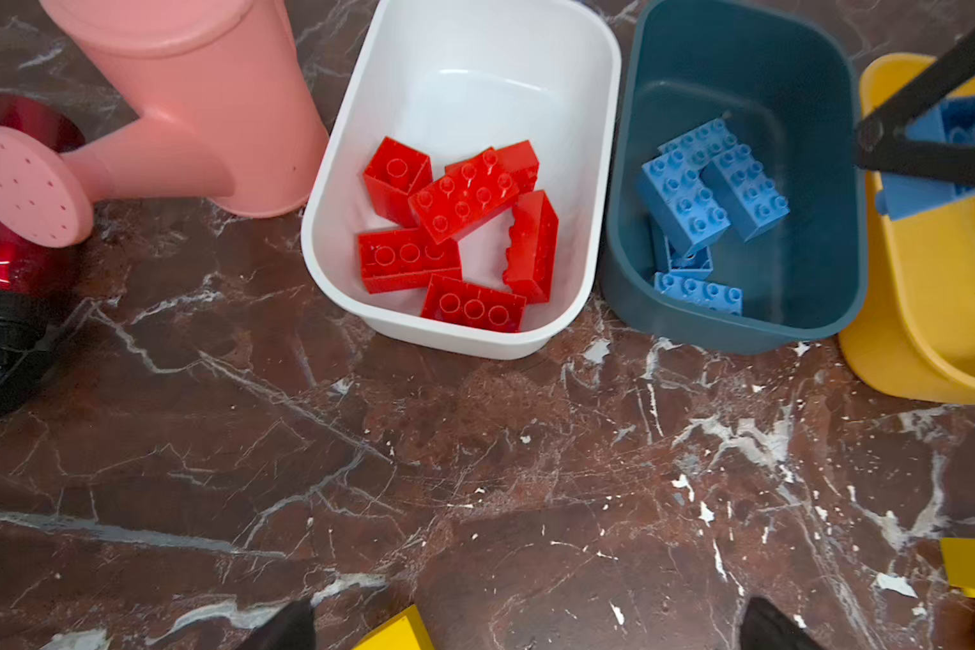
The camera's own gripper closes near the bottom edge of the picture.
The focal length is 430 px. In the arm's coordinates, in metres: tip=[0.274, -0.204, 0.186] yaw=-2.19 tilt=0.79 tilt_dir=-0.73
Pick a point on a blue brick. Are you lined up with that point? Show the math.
Blue brick: at (727, 299)
Spot straight below the gripper: (488, 570)
Gap right in the picture ≈ 0.159 m
Gap up in the picture ≈ 0.163 m
Picture right, in the arm's axes = (cos(yaw), sin(yaw)) = (cos(-2.19), sin(-2.19)) = (-0.580, -0.814)
Picture up, in the arm's axes = (-sin(yaw), cos(yaw)) = (0.814, -0.580)
Move = gap right × picture right + gap up × picture up = 0.159 × (-0.580, -0.814) + 0.163 × (0.814, -0.580) = (0.040, -0.224) m
Target = tip + move = (0.274, -0.204) + (0.040, -0.224) = (0.314, -0.428) m
Length of the move = √(0.040² + (-0.224)²) = 0.228 m
Lined up (within 0.02 m)? 0.228 ≥ 0.02, so no
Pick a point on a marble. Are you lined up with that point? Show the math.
Marble: at (245, 456)
Spot straight below the gripper: (488, 570)
Gap right in the picture ≈ -0.149 m
Gap up in the picture ≈ 0.062 m
Picture right, in the arm's axes = (cos(yaw), sin(yaw)) = (cos(-2.19), sin(-2.19)) = (-0.580, -0.814)
Picture up, in the arm's axes = (-sin(yaw), cos(yaw)) = (0.814, -0.580)
Move = gap right × picture right + gap up × picture up = -0.149 × (-0.580, -0.814) + 0.062 × (0.814, -0.580) = (0.137, 0.085) m
Target = tip + move = (0.274, -0.204) + (0.137, 0.085) = (0.411, -0.119) m
Length of the move = √(0.137² + 0.085²) = 0.161 m
Lined up (within 0.02 m)? 0.161 ≥ 0.02, so no
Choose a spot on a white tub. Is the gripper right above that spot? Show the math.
White tub: at (475, 75)
Spot straight below the gripper: (488, 570)
Gap right in the picture ≈ -0.020 m
Gap up in the picture ≈ 0.345 m
Picture right, in the arm's axes = (cos(yaw), sin(yaw)) = (cos(-2.19), sin(-2.19)) = (-0.580, -0.814)
Picture up, in the arm's axes = (-sin(yaw), cos(yaw)) = (0.814, -0.580)
Move = gap right × picture right + gap up × picture up = -0.020 × (-0.580, -0.814) + 0.345 × (0.814, -0.580) = (0.292, -0.184) m
Target = tip + move = (0.274, -0.204) + (0.292, -0.184) = (0.566, -0.388) m
Length of the move = √(0.292² + (-0.184)²) = 0.345 m
Lined up (within 0.02 m)? 0.345 ≥ 0.02, so no
